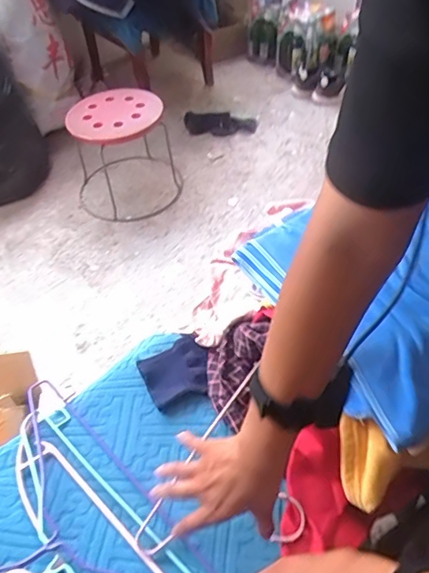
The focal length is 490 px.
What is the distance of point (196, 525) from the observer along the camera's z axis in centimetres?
52.0

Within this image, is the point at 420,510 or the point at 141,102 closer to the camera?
the point at 420,510

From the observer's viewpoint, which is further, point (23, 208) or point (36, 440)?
point (23, 208)

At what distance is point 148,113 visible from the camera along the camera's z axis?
5.095ft

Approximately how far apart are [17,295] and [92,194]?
18.75 inches

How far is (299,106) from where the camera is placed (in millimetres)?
2051

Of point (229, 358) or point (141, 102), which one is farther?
point (141, 102)

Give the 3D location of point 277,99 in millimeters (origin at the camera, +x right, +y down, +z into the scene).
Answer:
(267, -797, 2097)

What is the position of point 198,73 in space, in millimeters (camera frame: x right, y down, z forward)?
(-75, -984, 2251)

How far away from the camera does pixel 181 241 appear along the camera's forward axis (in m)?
1.586

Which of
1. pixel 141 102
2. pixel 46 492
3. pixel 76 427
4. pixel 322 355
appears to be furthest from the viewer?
pixel 141 102

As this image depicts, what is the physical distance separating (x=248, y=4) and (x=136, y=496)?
2.367 metres

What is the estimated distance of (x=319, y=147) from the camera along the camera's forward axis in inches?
74.27

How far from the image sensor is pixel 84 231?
1.634 meters

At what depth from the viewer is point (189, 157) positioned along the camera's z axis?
73.81 inches

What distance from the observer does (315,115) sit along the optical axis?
2.012m

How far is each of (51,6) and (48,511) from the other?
1751 millimetres

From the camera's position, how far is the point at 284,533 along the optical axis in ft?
1.983

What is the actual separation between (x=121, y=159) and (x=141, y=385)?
1336 millimetres

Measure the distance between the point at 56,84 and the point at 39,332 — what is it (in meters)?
1.032

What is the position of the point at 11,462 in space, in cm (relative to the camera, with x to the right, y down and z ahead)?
(-27.7, 24.1, 67.5)

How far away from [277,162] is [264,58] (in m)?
0.702

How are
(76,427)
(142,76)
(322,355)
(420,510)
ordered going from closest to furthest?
(322,355) → (76,427) → (420,510) → (142,76)
